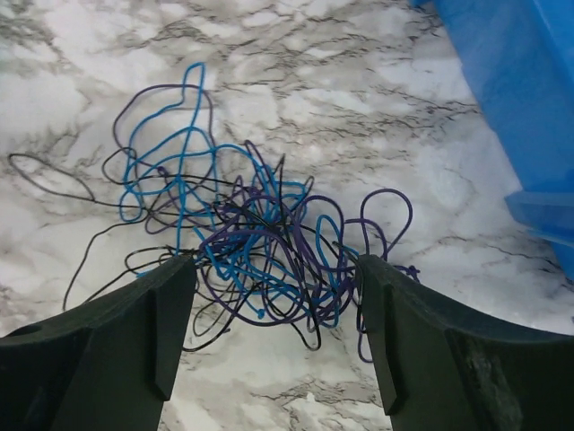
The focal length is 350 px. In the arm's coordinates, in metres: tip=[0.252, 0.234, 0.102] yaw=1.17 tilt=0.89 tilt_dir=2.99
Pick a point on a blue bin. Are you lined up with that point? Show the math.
Blue bin: pixel (513, 44)
Spot straight below the gripper: (317, 245)
Offset right in the image ≈ 0.089 m
Offset up in the image ≈ 0.079 m
Image right, in the arm's axes = (cos(yaw), sin(yaw)) = (cos(1.17), sin(1.17)) = (0.390, 0.921)
Image up, in the arm's axes = (-sin(yaw), cos(yaw)) = (-0.921, 0.390)
Move = offset right × image right + offset up × image up = 0.089 × (0.390, 0.921) + 0.079 × (-0.921, 0.390) = (-0.038, 0.113) m
Target = tip + move = (0.252, 0.234) + (-0.038, 0.113) = (0.214, 0.347) m
Length of the move = √((-0.038)² + 0.113²) = 0.119 m
Lined up (within 0.02 m)? 0.119 ≥ 0.02, so no
